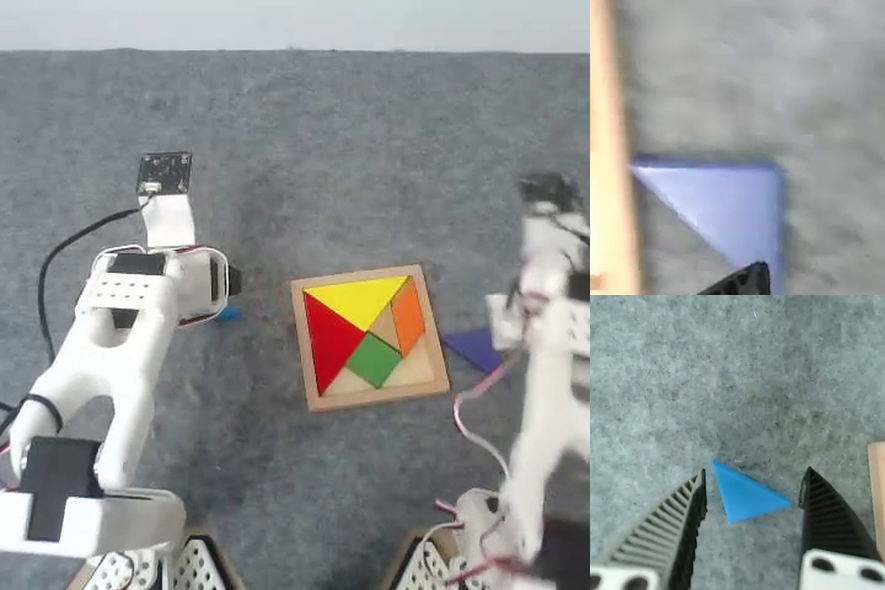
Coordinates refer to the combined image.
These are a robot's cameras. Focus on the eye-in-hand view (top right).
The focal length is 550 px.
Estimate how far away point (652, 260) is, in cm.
18.9
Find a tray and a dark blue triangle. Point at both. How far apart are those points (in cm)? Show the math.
Tray: pixel (614, 157), depth: about 17.4 cm
Dark blue triangle: pixel (724, 209), depth: about 18.0 cm
Offset in the image plane: about 3.8 cm
Depth offset = 18.0 - 17.4 = 0.6 cm
Straight-line distance = sqrt(offset in the image plane^2 + depth offset^2) = sqrt(3.8^2 + 0.6^2) = 3.8 cm
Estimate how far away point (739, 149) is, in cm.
18.4
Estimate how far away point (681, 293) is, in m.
0.192
